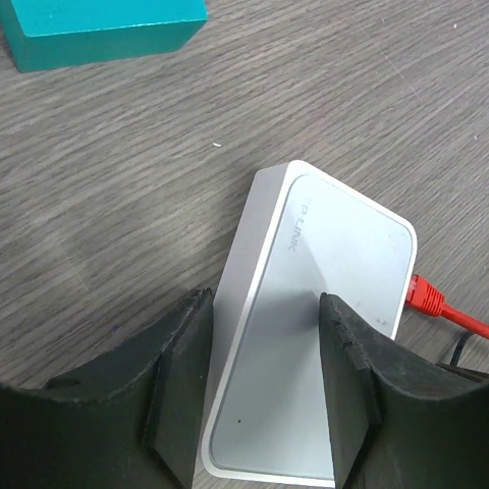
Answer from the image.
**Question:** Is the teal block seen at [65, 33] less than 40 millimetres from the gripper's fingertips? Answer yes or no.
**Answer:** no

